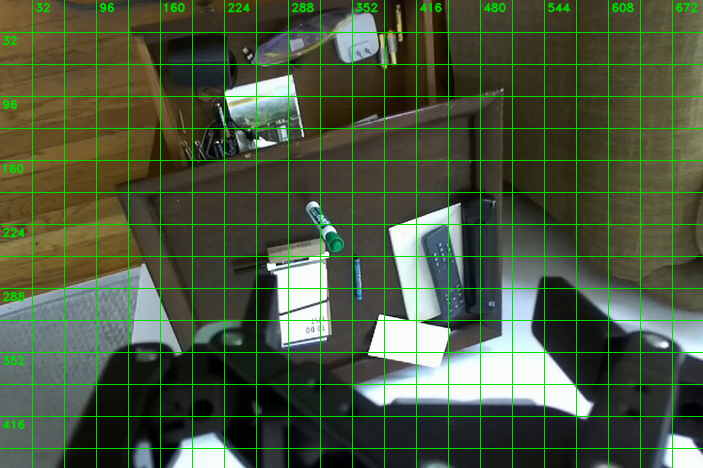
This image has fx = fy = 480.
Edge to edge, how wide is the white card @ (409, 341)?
72 millimetres, roughly.
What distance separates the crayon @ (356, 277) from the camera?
Approximately 721 millimetres.
